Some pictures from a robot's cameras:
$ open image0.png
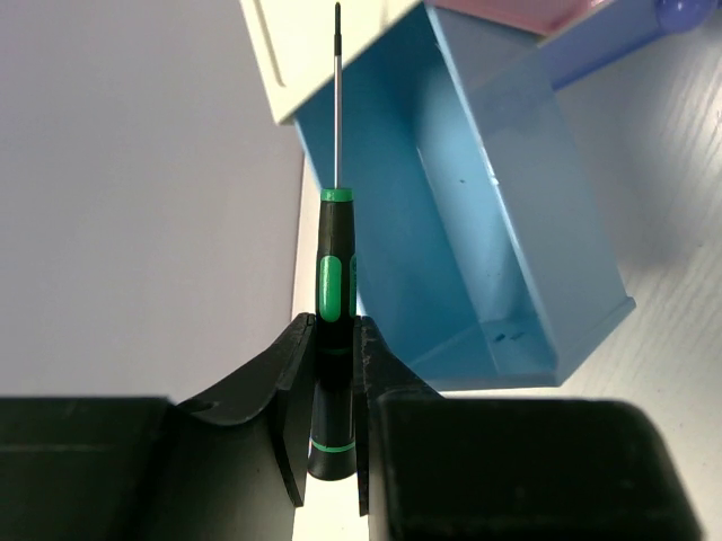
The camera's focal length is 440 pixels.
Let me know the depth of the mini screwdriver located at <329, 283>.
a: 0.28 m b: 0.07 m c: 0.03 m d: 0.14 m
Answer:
d
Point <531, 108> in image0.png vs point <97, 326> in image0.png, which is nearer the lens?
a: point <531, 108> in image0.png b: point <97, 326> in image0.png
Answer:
a
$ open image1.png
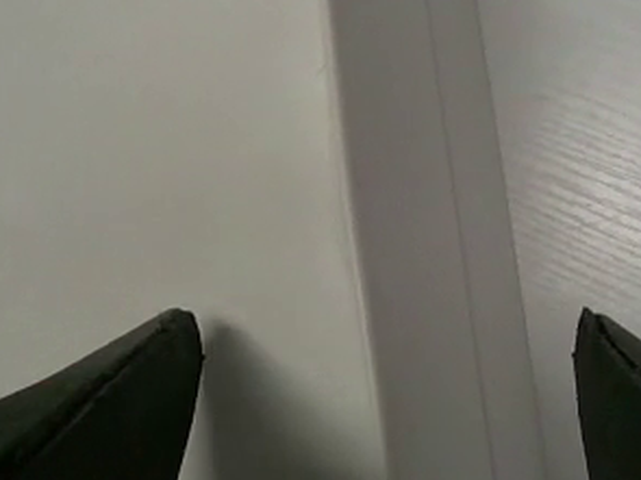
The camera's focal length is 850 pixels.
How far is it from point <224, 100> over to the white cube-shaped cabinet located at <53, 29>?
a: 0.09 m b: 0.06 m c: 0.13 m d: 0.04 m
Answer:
d
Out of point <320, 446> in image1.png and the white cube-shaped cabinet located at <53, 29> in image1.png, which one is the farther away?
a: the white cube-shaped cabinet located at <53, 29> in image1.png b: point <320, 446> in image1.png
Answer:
a
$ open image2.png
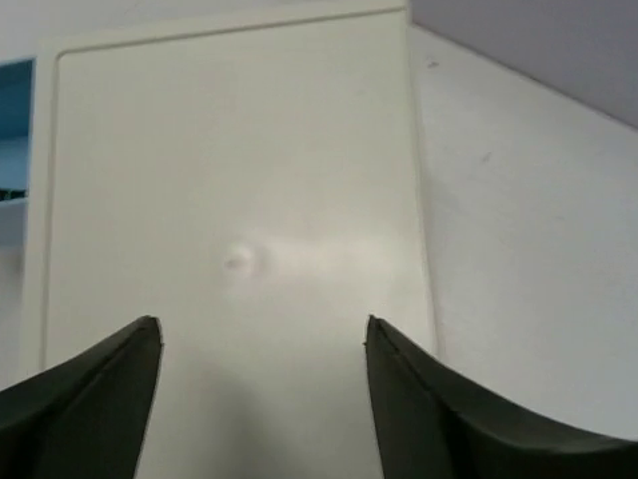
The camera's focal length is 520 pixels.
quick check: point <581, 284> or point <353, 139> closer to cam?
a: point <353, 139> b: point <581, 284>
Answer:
a
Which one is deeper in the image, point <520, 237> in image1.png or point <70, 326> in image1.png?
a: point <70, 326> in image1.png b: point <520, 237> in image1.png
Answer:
b
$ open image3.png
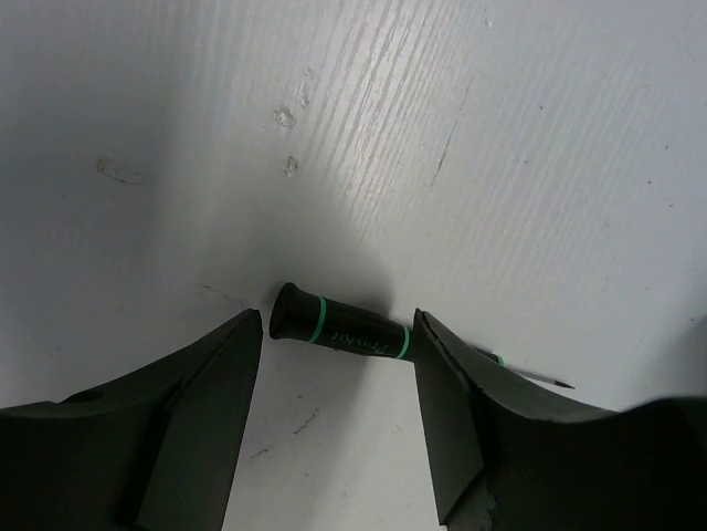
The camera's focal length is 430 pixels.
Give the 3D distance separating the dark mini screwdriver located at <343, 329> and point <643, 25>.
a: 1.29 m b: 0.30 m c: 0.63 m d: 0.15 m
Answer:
d
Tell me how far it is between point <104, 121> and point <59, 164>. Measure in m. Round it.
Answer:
0.02 m
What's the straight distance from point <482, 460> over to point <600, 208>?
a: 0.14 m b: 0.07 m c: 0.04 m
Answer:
a
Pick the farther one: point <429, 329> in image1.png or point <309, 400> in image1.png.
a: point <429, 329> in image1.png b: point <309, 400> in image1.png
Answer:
a
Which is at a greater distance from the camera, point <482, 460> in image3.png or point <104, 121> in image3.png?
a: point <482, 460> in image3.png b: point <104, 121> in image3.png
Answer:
b
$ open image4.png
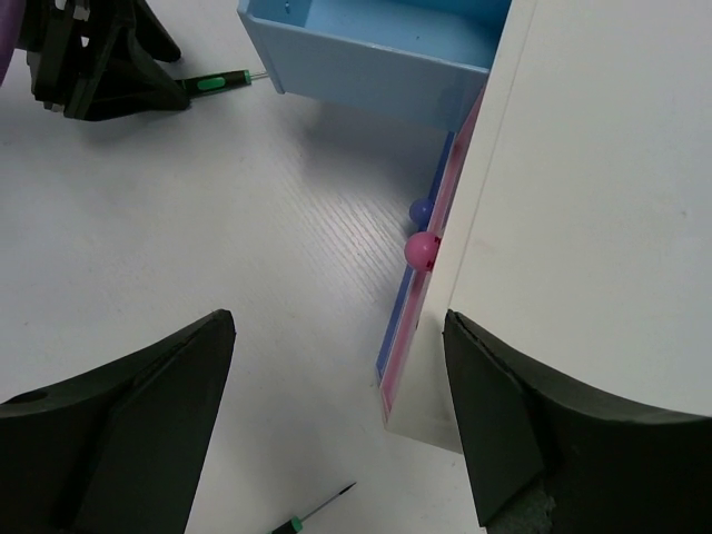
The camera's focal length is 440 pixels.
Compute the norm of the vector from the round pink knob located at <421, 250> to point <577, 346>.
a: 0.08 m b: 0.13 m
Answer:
a
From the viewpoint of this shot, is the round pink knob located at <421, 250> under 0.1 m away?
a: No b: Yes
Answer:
a
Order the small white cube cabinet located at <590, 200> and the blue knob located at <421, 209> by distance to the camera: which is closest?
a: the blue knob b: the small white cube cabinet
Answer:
b
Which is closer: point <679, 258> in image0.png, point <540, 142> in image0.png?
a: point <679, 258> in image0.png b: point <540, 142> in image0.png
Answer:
b
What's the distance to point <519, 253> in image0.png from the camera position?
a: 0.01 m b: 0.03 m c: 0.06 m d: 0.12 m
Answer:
d
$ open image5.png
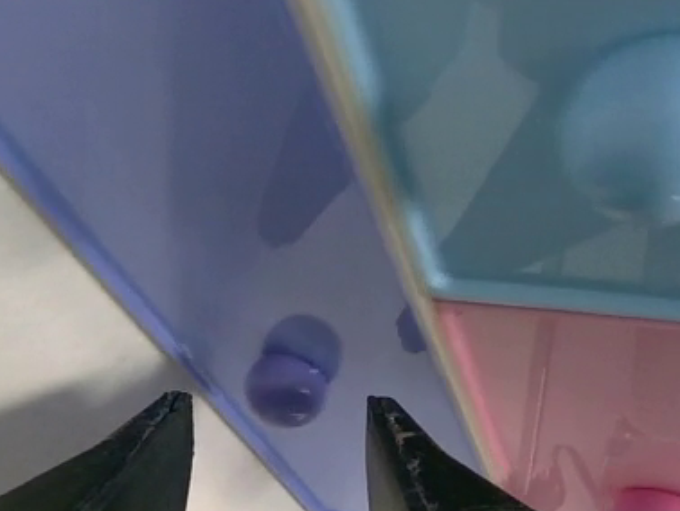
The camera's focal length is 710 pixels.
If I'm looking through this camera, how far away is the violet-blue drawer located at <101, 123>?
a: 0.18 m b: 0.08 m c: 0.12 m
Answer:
c
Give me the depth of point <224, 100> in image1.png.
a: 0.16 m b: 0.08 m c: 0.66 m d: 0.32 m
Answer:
a
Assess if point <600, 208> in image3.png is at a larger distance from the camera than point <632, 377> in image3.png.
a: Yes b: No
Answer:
b
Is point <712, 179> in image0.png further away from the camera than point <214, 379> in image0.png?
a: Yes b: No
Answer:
b
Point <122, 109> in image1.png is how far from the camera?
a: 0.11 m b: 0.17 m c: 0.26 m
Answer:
b
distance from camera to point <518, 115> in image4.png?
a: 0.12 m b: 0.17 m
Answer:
b
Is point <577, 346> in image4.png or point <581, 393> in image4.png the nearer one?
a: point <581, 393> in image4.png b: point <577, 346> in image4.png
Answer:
a
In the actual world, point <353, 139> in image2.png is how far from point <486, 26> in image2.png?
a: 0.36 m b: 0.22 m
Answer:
b
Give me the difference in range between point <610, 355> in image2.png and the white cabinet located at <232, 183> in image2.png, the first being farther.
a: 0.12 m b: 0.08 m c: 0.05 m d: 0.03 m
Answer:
a
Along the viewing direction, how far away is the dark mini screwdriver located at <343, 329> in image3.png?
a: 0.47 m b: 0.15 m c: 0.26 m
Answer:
b
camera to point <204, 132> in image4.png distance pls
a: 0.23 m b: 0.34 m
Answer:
b
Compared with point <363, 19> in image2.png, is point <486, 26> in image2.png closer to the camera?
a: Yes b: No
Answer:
b
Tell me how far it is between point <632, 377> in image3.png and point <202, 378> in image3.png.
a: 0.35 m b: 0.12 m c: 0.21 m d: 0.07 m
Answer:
c
